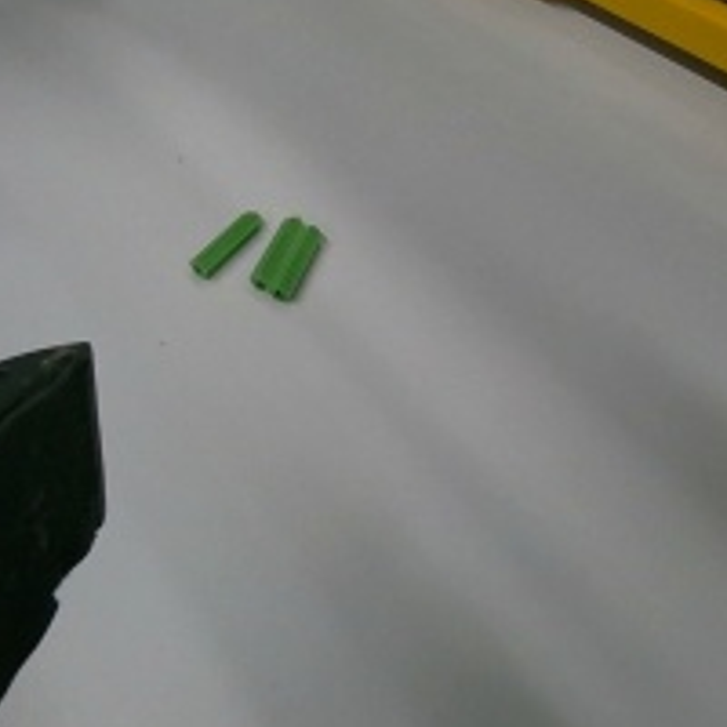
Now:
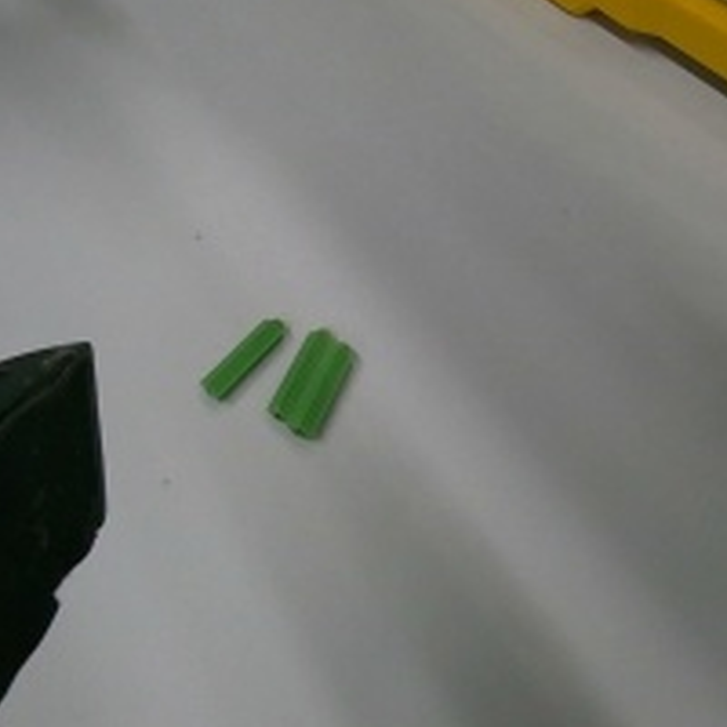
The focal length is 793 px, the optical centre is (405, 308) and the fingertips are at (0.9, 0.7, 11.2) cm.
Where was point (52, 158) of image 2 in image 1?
[47, 103]
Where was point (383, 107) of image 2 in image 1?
[338, 55]
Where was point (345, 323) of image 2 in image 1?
[313, 214]
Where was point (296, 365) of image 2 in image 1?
[272, 246]
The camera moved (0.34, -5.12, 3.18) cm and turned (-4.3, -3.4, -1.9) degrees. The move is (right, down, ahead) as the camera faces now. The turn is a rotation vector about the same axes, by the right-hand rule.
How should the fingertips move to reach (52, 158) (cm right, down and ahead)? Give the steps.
Match in image 1: (47, 103)
Lens distortion: small
Corrected for the turn = (47, 103) rotated by (4.3, 3.4, 1.9) degrees = (103, 33)
Shift in y = 33 − 158 = -125 px
Pixels from centre = 33 − 308 = -275 px
Depth = (focal length × move down − pixels from centre × move ahead) / shift = (793 × (-5.12) − (-275) × 3.18) / (-125) = (-4060.16 − (-874.5)) / (-125) = -3185.66 / (-125) = 25.5 cm
Right of the camera = (x − centre x) × depth / focal length = (52 − 405) × 25.5 / 793 = -11.4 cm
Down from the camera = (y − centre y) × depth / focal length = (158 − 308) × 25.5 / 793 = -4.8 cm
Offset = (right, down, depth) − fingertips = (-11.4, -4.8, 25.5) − (0.9, 0.7, 11.2) = (-12.3, -5.5, 14.3) cm
Between the fingers? no
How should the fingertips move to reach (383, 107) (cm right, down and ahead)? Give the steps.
Match in image 1: (338, 55)
Lens distortion: small
Corrected for the turn = (338, 55) rotated by (4.3, 3.4, 1.9) degrees = (394, -13)
Shift in y = -13 − 107 = -120 px
Pixels from centre = -13 − 308 = -321 px
Depth = (focal length × move down − pixels from centre × move ahead) / shift = (793 × (-5.12) − (-321) × 3.18) / (-120) = (-4060.16 − (-1020.78)) / (-120) = -3039.38 / (-120) = 25.3 cm
Right of the camera = (x − centre x) × depth / focal length = (383 − 405) × 25.3 / 793 = -0.7 cm
Down from the camera = (y − centre y) × depth / focal length = (107 − 308) × 25.3 / 793 = -6.4 cm
Offset = (right, down, depth) − fingertips = (-0.7, -6.4, 25.3) − (0.9, 0.7, 11.2) = (-1.6, -7.1, 14.1) cm
Between the fingers? no
